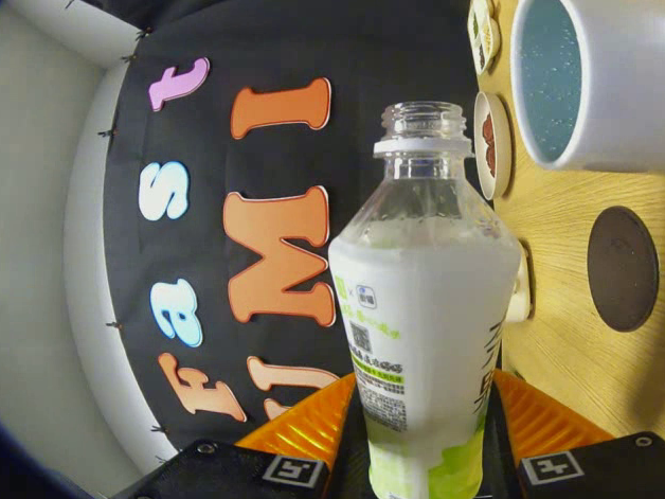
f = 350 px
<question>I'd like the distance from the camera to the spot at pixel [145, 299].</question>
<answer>102.2 centimetres.</answer>
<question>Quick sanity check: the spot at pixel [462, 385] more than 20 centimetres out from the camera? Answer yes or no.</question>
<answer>No.</answer>
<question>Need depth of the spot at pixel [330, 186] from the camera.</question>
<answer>75.1 centimetres.</answer>
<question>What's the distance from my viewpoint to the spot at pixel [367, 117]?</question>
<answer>72.4 centimetres.</answer>
